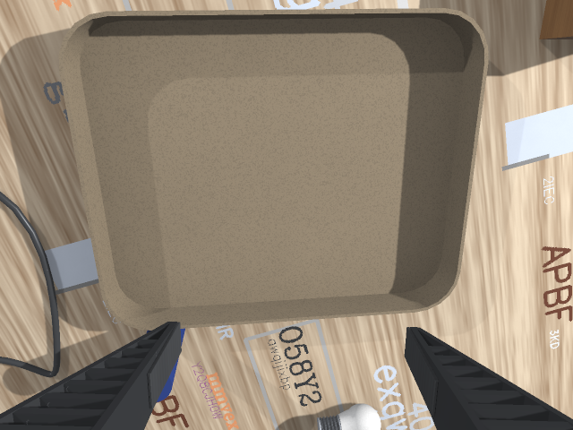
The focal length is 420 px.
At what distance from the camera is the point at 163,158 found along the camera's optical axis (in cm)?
26.1

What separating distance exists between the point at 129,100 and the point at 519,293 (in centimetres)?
31.1

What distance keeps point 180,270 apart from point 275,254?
6.6 cm

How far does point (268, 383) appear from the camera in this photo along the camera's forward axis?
330 mm

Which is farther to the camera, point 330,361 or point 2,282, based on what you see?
point 330,361

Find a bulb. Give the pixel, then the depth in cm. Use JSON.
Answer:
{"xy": [352, 419], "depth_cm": 32.5}

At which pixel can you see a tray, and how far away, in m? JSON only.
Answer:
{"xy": [274, 159], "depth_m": 0.268}

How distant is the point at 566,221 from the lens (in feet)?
1.004

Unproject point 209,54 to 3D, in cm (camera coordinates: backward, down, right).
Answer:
(-24.4, -9.3, -4.4)

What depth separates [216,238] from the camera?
282 millimetres

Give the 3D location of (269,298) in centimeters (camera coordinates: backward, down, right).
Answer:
(-30.1, 6.0, -1.2)

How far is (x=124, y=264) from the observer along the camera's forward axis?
282mm

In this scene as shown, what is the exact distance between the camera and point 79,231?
0.275 m

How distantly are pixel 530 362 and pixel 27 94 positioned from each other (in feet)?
1.362

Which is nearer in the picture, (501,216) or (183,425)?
(501,216)

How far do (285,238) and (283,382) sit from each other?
0.123m

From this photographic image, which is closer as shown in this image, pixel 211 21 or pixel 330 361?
pixel 211 21

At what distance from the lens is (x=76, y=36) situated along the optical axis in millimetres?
219

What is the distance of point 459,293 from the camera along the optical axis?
31.8 centimetres
